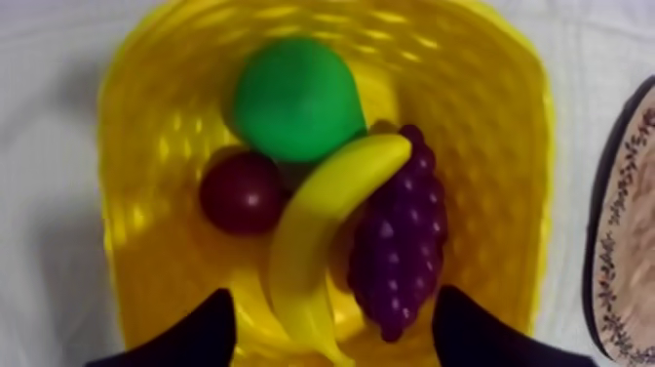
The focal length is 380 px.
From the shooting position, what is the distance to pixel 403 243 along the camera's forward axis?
19.6 cm

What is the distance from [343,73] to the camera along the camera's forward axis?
0.603ft

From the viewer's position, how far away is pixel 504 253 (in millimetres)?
178

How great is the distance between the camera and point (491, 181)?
18.8 centimetres

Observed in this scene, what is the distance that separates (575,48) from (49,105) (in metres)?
0.42

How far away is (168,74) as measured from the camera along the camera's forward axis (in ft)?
0.52

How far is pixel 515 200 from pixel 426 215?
0.160 ft

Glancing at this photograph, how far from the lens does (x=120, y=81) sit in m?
0.14

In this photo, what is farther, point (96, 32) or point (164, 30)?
point (96, 32)

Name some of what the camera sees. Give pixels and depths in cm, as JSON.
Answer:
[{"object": "banana", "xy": [327, 225], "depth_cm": 19.7}, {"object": "basket", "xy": [137, 195], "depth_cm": 16.3}]

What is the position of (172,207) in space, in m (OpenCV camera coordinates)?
(-0.085, 0.011, 0.195)

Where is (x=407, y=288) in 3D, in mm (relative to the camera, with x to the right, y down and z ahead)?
(44, 55, 196)

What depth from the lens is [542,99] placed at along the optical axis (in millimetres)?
145

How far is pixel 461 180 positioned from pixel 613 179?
163 mm

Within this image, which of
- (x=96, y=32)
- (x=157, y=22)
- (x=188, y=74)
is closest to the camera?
(x=157, y=22)

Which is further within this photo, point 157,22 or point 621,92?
point 621,92

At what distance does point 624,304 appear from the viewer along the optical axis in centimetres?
25.9

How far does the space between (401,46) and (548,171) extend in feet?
0.33
